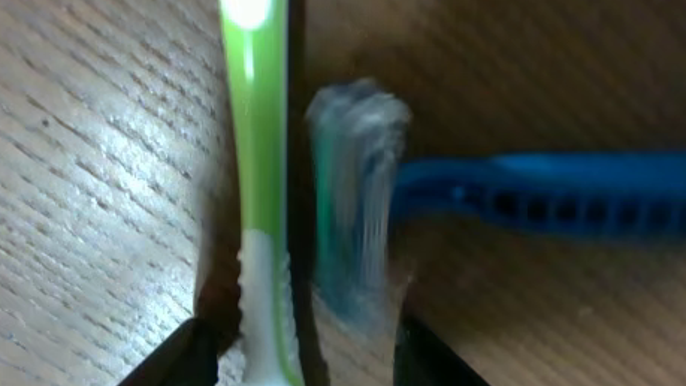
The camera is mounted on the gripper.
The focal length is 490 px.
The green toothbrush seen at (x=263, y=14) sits 0.062 m from the gripper's fingertips.
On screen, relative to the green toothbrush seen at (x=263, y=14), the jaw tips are lower.
